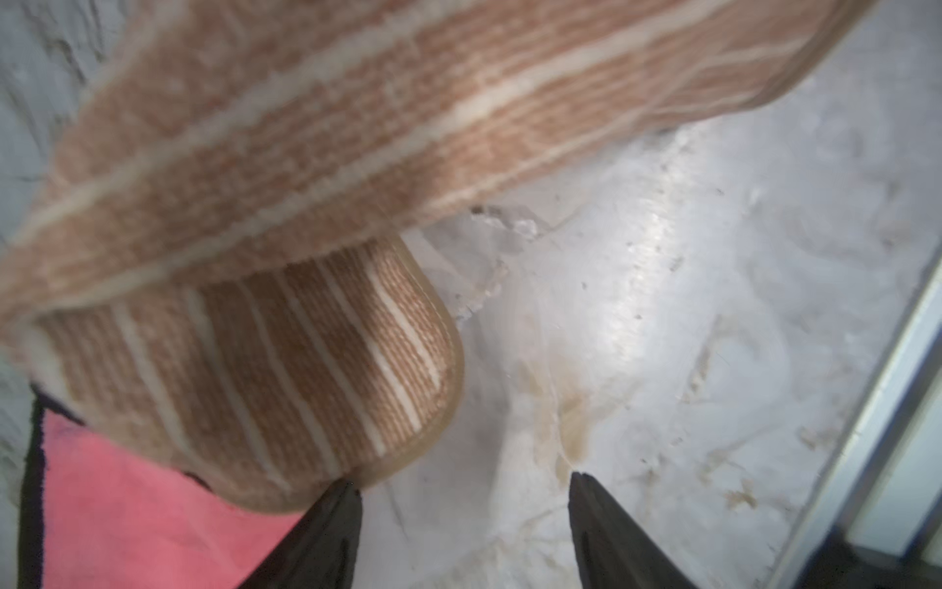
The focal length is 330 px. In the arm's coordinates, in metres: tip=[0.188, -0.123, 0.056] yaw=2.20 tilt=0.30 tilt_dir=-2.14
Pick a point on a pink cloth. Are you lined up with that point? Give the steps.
Pink cloth: pixel (139, 530)
Where the gripper would land: (479, 405)
Gap right in the picture ≈ -0.152 m
Gap up in the picture ≈ -0.055 m
Picture right, in the arm's axes = (cos(yaw), sin(yaw)) = (cos(2.20), sin(2.20)) = (-0.589, 0.808)
Picture up, in the arm's axes = (-sin(yaw), cos(yaw)) = (-0.808, -0.589)
Move = gap right × picture right + gap up × picture up = -0.152 × (-0.589, 0.808) + (-0.055) × (-0.808, -0.589) = (0.134, -0.090) m
New position = tip + move = (0.188, -0.123) + (0.134, -0.090) = (0.322, -0.213) m
Distance to move = √(0.134² + (-0.090)²) = 0.161 m
Lined up (within 0.02 m)? 0.161 ≥ 0.02, so no
